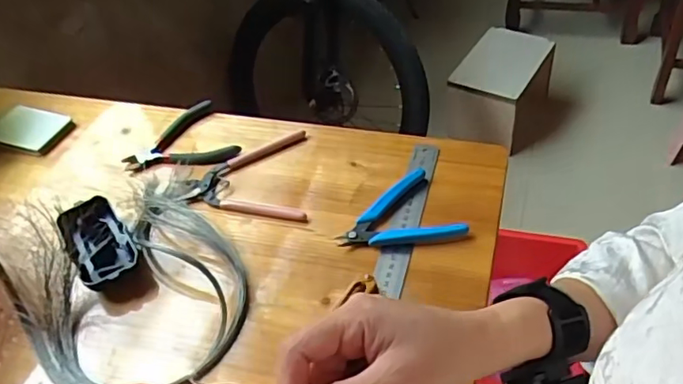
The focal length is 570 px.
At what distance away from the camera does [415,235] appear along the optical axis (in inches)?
20.81

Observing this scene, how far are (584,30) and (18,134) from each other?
1.692 m

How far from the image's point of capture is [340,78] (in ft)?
4.734

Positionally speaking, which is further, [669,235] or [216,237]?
[216,237]

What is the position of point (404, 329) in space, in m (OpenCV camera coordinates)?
(0.035, 0.075, 0.305)

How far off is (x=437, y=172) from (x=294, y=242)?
0.545ft

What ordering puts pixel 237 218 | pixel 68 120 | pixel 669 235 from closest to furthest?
pixel 669 235 < pixel 237 218 < pixel 68 120

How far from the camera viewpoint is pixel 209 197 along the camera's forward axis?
23.87 inches

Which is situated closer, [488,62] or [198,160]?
[198,160]

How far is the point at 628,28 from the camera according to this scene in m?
1.849

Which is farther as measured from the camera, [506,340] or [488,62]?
[488,62]

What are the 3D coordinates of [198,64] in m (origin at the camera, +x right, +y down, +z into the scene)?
(-0.323, -0.289, 1.353)

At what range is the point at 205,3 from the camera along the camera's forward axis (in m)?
1.300

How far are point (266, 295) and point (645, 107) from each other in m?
1.547

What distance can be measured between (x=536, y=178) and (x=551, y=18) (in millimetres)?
576

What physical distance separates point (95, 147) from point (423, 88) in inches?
32.94

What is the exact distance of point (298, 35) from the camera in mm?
1391

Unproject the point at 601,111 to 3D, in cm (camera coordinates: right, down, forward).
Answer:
(78.7, -24.5, 167.2)

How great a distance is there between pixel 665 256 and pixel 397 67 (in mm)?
995

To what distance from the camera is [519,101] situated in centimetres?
146.6

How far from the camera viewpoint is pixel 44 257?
0.525 m

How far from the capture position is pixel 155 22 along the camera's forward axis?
126.8cm

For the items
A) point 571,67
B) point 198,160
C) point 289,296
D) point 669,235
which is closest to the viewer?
point 669,235
